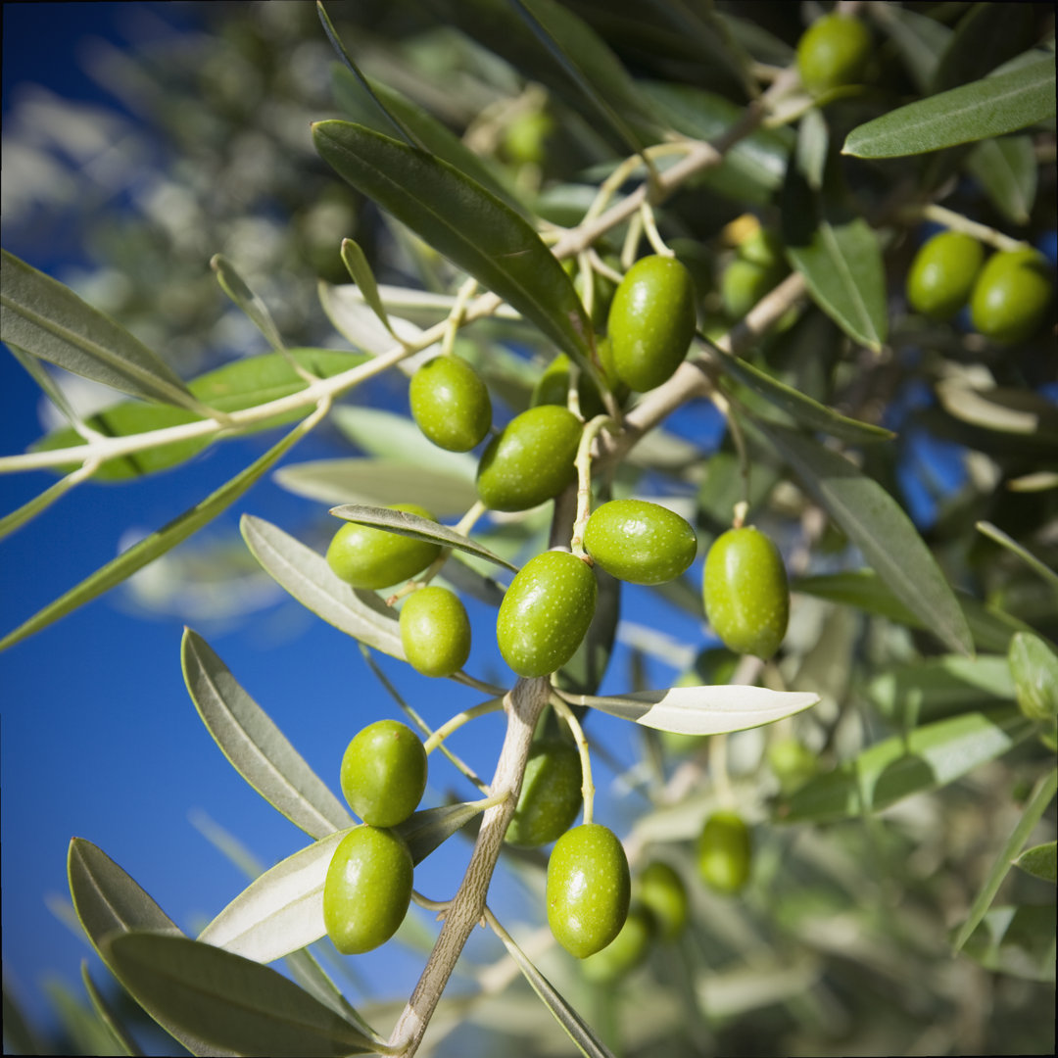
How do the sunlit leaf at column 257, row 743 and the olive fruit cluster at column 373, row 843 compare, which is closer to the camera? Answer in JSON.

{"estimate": "olive fruit cluster"}

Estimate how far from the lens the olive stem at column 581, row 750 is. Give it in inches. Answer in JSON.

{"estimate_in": 8.4}

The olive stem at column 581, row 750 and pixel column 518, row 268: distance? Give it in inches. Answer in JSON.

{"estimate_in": 3.1}

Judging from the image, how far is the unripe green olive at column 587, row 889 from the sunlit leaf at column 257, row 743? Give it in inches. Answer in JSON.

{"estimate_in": 2.5}

